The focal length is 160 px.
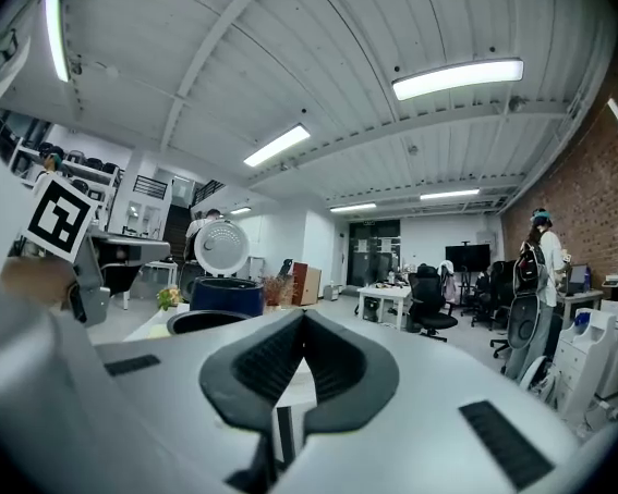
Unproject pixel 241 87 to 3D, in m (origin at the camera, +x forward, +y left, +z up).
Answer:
(1.278, 0.778, 1.797)

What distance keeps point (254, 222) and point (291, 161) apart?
9.978ft

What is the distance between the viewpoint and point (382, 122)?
1674 millimetres

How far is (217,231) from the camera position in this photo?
72.4 cm

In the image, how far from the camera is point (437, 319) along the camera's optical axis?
1.653 m

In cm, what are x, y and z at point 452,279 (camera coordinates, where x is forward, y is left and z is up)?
(242.7, -260.3, -64.4)

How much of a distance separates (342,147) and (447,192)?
224.3 centimetres

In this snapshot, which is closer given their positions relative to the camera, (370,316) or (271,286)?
(271,286)

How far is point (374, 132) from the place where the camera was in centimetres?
178.0

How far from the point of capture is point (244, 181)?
11.778 feet

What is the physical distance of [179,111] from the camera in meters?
1.345

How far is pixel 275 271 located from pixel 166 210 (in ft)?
12.458

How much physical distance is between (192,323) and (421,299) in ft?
8.328

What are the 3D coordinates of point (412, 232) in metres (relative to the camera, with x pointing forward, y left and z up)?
(4.255, -2.979, 0.375)

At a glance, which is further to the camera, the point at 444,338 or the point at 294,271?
the point at 294,271

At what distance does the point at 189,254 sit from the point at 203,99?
1.983 meters

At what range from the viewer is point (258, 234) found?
5.019m

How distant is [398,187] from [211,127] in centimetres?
386.6

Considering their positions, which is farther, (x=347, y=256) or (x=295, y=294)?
(x=347, y=256)

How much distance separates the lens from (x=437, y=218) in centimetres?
382.8

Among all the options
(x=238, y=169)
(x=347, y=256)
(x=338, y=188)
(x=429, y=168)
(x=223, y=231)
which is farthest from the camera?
(x=347, y=256)

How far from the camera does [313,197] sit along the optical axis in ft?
13.851

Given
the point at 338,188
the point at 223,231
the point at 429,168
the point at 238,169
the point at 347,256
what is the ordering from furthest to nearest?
1. the point at 347,256
2. the point at 338,188
3. the point at 238,169
4. the point at 429,168
5. the point at 223,231
